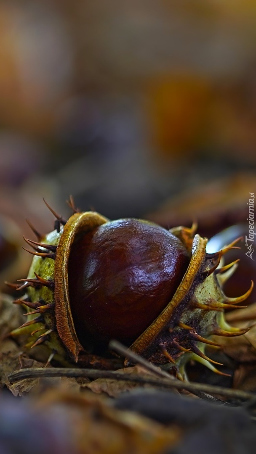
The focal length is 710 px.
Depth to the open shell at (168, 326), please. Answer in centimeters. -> approx. 18.5 centimeters
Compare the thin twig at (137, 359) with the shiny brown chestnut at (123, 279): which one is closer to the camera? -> the thin twig
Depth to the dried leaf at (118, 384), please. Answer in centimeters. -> approx. 17.5 centimeters
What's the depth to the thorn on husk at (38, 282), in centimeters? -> approx. 19.1 centimeters
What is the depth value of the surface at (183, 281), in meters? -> approx. 0.187 meters
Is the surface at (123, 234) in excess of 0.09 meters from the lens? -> yes
